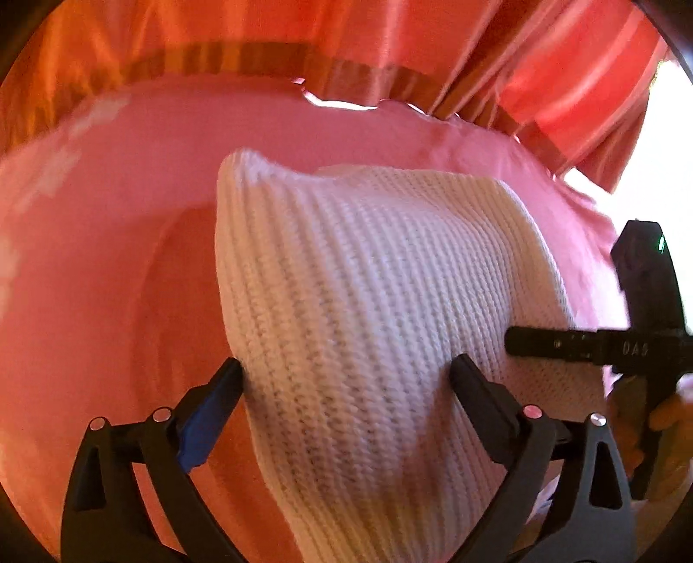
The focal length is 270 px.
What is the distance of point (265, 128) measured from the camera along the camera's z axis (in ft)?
0.818

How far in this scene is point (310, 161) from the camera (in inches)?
9.47

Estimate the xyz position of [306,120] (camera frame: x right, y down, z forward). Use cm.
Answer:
(-4.8, -19.9, 27.7)

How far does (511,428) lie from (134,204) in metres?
0.267

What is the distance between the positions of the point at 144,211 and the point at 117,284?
66mm

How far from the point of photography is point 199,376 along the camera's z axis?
13.1cm

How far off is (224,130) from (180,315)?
20.7cm

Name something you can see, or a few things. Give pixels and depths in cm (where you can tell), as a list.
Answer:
- pink blanket (108, 259)
- small white knitted garment (368, 282): 11.5 cm

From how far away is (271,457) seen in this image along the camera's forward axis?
0.089 m

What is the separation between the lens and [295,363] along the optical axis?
9.7 centimetres

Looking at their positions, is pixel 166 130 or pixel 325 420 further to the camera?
pixel 166 130

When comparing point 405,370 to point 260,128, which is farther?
point 260,128

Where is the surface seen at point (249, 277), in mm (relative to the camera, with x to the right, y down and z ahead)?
(-41, -3, 111)

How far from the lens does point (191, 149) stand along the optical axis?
0.679ft

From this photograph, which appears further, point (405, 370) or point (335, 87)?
point (335, 87)

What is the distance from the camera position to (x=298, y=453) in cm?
8.7

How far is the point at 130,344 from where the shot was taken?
12.2cm

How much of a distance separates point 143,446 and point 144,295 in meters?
0.123
